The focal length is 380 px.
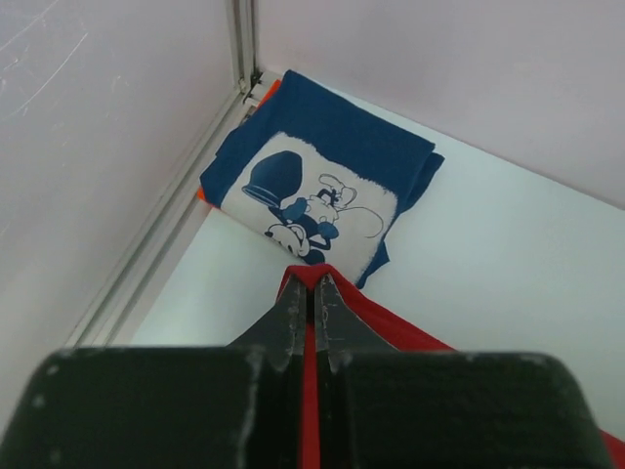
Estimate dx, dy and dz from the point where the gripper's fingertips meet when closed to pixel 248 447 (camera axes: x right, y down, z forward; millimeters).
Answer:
(-4, 1, -117)

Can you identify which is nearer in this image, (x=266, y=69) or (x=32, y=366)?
(x=32, y=366)

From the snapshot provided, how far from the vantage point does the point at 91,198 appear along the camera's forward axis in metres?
0.366

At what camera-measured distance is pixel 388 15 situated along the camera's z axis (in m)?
0.429

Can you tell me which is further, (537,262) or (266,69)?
(266,69)

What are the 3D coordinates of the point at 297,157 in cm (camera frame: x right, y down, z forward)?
(-1.8, -8.7, 45.4)

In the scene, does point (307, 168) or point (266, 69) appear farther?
point (266, 69)

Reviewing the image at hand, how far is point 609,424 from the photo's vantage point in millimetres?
414

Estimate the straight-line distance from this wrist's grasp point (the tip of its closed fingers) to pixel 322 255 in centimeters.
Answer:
27.0

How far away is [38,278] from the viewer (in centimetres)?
33.9

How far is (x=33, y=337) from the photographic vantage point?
362mm

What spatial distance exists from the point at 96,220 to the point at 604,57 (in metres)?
0.539

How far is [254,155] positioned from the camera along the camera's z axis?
0.449m

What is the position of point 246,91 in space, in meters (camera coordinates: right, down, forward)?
(-0.100, -0.212, 0.578)

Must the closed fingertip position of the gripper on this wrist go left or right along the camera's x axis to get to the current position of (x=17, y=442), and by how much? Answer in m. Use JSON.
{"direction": "left", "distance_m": 0.021}

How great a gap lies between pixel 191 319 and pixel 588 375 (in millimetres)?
457

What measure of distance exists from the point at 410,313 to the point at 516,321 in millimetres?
131

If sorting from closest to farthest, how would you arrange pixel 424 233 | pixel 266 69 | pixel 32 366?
pixel 32 366
pixel 424 233
pixel 266 69

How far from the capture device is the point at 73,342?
0.411 metres

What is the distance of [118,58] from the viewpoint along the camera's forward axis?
32.9 cm

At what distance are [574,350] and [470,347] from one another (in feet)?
0.432

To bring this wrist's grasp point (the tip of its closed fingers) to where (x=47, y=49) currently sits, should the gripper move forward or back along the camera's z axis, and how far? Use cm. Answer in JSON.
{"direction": "forward", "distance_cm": 11.4}

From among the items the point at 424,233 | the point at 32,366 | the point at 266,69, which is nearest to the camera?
the point at 32,366

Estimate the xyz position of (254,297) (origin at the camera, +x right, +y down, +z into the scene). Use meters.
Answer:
(-0.065, 0.074, 0.425)

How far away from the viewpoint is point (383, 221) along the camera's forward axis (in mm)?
432

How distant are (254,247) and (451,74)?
0.317 m

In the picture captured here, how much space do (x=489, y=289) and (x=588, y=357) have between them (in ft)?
0.448
